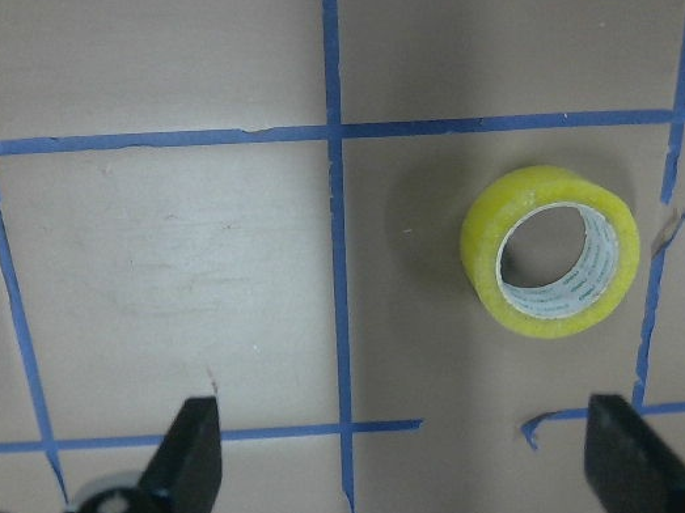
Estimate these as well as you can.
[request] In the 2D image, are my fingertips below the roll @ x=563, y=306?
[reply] Yes.
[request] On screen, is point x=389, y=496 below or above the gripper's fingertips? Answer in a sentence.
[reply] Point x=389, y=496 appears below the gripper's fingertips in the picture.
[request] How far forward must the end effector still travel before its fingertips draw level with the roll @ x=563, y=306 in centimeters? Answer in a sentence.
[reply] Only counting the approach direction, the roll @ x=563, y=306 is forward of the fingertip plane by 26.6 cm.
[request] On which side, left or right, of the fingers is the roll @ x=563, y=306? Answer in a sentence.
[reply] To grasp the roll @ x=563, y=306, the jaws have to slide right.
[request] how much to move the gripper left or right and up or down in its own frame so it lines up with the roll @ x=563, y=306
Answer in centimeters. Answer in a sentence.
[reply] To line the gripper up with the roll @ x=563, y=306 in its own frame, it should move 12.6 cm to the right and 5.0 cm down.
